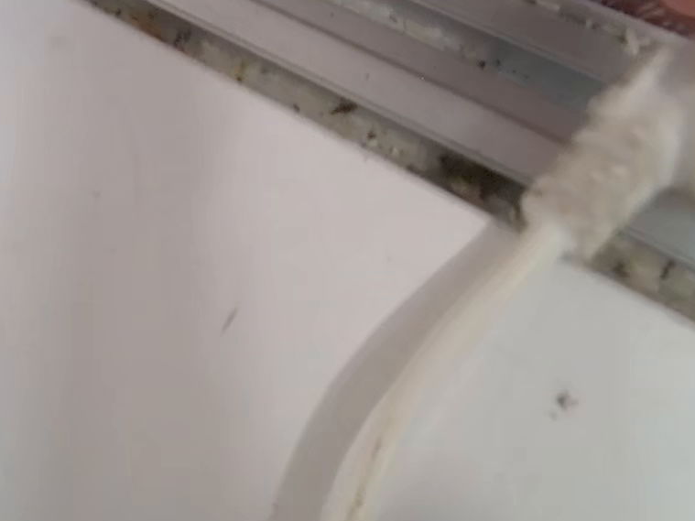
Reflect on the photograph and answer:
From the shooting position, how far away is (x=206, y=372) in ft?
0.35

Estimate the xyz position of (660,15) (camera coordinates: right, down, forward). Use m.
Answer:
(0.068, -0.049, 0.149)

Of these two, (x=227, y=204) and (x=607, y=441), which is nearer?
(x=607, y=441)

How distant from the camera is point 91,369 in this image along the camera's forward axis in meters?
0.11

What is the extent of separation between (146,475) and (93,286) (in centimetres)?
3.5

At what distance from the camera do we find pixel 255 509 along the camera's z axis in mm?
100

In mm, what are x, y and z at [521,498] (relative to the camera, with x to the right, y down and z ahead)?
(26, 35, 93)

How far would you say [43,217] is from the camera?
0.394 feet

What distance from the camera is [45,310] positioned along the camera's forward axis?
11.5 centimetres

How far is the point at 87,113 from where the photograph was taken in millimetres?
124

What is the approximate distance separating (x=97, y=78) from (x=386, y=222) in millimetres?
65

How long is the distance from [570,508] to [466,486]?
15 mm

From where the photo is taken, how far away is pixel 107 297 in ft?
0.37

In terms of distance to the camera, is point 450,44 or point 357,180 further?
point 450,44

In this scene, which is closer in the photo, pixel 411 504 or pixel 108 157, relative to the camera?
pixel 411 504

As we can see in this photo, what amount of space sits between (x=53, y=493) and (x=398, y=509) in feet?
0.21

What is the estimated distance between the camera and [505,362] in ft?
0.33

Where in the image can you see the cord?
(342, 487)
